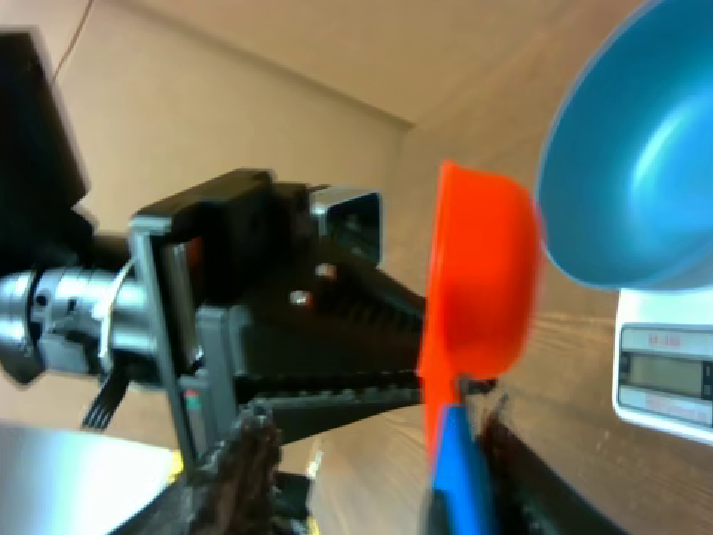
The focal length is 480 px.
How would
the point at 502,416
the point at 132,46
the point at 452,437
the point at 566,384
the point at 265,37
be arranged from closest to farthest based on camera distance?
the point at 452,437 < the point at 566,384 < the point at 502,416 < the point at 265,37 < the point at 132,46

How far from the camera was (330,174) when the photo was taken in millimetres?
1052

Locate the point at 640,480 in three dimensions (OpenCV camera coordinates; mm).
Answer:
(185, 139, 302)

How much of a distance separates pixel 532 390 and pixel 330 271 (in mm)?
330

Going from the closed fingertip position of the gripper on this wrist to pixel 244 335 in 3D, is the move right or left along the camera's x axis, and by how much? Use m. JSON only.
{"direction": "left", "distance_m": 0.037}

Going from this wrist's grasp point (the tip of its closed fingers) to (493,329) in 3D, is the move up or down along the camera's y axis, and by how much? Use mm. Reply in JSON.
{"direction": "up", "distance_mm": 20}

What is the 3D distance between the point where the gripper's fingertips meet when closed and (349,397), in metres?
0.05

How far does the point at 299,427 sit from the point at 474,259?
78 mm

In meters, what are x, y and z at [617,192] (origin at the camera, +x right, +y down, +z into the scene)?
(0.180, -0.052, 0.322)

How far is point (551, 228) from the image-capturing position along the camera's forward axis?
0.31 meters

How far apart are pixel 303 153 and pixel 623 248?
82.2 cm

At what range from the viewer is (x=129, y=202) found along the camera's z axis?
965 mm

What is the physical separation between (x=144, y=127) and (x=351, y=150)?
1.366 ft

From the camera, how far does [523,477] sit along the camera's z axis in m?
0.07

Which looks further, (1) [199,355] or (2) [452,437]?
(1) [199,355]

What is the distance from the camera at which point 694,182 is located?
28.2 centimetres

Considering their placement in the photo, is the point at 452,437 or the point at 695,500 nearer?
the point at 452,437

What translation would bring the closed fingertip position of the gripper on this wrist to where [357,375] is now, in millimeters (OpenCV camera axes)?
(-4, -2, 51)

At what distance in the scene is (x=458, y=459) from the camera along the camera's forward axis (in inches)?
2.63

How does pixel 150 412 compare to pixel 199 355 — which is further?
pixel 150 412

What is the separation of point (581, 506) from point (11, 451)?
169.6 centimetres

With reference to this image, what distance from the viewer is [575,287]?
41.2 cm

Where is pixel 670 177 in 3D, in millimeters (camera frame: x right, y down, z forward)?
(202, -58, 298)

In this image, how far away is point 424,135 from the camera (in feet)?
3.06

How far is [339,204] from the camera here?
21.1 centimetres

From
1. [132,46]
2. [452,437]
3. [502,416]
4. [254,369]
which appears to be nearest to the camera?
[452,437]

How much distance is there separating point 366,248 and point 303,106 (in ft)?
2.83
